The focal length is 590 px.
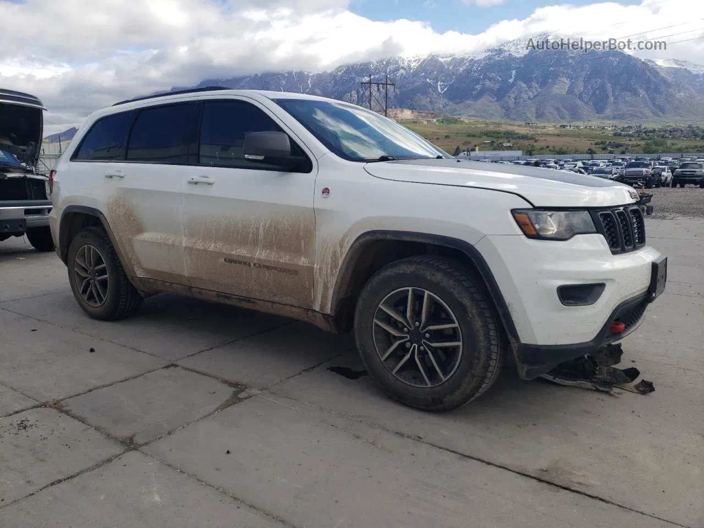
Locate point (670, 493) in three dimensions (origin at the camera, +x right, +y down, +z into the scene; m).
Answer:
(1.41, 1.02, 2.63)

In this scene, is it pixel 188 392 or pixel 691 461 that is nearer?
pixel 691 461

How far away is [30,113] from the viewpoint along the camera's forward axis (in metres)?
9.25

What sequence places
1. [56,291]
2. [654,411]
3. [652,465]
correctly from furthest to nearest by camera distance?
[56,291] → [654,411] → [652,465]

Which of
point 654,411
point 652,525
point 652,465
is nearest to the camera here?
point 652,525

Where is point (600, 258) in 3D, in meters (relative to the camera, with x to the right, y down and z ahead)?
(1.27, -0.03, 3.04)

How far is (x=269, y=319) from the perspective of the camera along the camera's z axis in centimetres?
536

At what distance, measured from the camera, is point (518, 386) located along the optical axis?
3.83m

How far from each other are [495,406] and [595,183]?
1420 mm

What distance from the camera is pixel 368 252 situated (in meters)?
3.53

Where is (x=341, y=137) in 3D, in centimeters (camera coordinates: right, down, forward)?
(-7, -83, 389)

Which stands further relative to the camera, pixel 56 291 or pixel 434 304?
pixel 56 291

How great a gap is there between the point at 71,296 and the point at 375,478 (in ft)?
15.8

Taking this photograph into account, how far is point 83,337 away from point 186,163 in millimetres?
1720

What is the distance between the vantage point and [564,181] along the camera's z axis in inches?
129

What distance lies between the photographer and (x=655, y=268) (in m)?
3.38

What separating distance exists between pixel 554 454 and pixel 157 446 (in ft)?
6.59

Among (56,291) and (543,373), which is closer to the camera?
(543,373)

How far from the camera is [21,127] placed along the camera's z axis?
9484 millimetres

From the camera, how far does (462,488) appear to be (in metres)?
2.66

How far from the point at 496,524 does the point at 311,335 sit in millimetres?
2704

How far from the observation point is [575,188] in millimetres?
3123

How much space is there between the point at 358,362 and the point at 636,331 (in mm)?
2516
